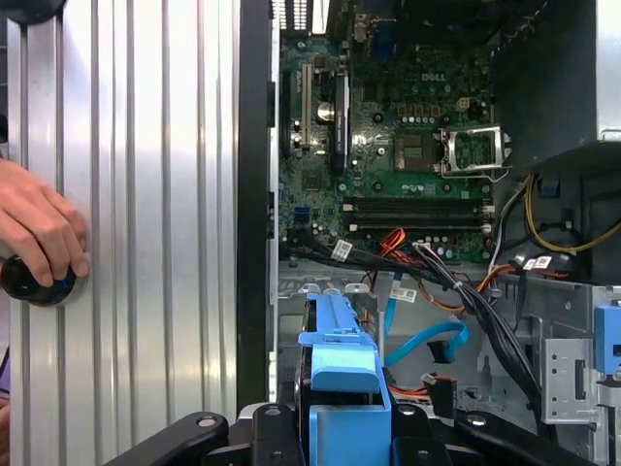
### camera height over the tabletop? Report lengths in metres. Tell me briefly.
The camera is 0.428 metres above the tabletop.

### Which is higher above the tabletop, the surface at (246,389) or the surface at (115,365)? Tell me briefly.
The one that's higher is the surface at (246,389).

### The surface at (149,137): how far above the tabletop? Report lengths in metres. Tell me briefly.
The surface at (149,137) is 0.000 metres above the tabletop.

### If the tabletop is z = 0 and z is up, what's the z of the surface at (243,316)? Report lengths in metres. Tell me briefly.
Measured up from the tabletop, the surface at (243,316) is at 0.174 metres.

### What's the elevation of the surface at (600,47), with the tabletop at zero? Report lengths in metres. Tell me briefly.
Measured up from the tabletop, the surface at (600,47) is at 0.151 metres.

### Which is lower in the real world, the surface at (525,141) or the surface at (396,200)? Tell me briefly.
The one that's lower is the surface at (396,200).

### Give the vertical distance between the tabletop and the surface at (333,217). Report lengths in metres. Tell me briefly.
Measured up from the tabletop, the surface at (333,217) is at 0.016 metres.

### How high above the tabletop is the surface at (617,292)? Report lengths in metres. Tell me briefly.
Relative to the tabletop, the height of the surface at (617,292) is 0.162 metres.

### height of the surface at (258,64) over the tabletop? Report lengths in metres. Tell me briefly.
Measured up from the tabletop, the surface at (258,64) is at 0.175 metres.

